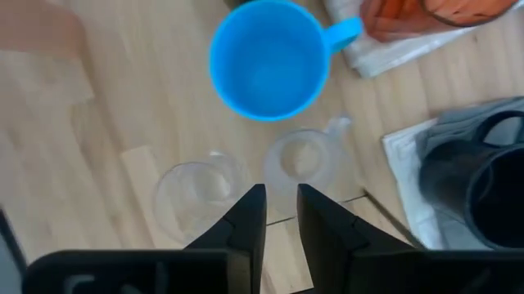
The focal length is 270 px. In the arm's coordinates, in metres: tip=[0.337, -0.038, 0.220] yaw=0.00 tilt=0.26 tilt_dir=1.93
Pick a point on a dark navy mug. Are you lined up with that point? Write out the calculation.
Dark navy mug: pixel (491, 184)
Spot straight below the gripper: (284, 146)
Offset right in the picture ≈ 0.246 m
Offset up in the picture ≈ -0.045 m
Picture right, in the arm's axes = (cos(yaw), sin(yaw)) = (cos(0.00), sin(0.00)) = (1.000, 0.000)
Picture up, in the arm's axes = (-sin(yaw), cos(yaw)) = (0.000, 1.000)
Move = offset right · picture right + offset up · picture up = 0.246 · (1.000, 0.000) + (-0.045) · (0.000, 1.000) = (0.246, -0.045) m
Target = tip + move = (0.337, -0.038) + (0.246, -0.045) = (0.583, -0.083) m
Distance to move = √(0.246² + (-0.045)²) = 0.250 m
Lined up (within 0.02 m)? 0.250 ≥ 0.02, so no
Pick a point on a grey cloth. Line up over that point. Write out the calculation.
Grey cloth: pixel (452, 127)
Spot straight below the gripper: (284, 146)
Offset right in the picture ≈ 0.190 m
Offset up in the picture ≈ 0.022 m
Picture right, in the arm's axes = (cos(yaw), sin(yaw)) = (cos(0.00), sin(0.00)) = (1.000, 0.000)
Picture up, in the arm's axes = (-sin(yaw), cos(yaw)) = (0.000, 1.000)
Move = offset right · picture right + offset up · picture up = 0.190 · (1.000, 0.000) + 0.022 · (0.000, 1.000) = (0.190, 0.022) m
Target = tip + move = (0.337, -0.038) + (0.190, 0.022) = (0.527, -0.016) m
Distance to move = √(0.190² + 0.022²) = 0.191 m
Lined up to begin with (within 0.02 m)? 0.191 ≥ 0.02, so no
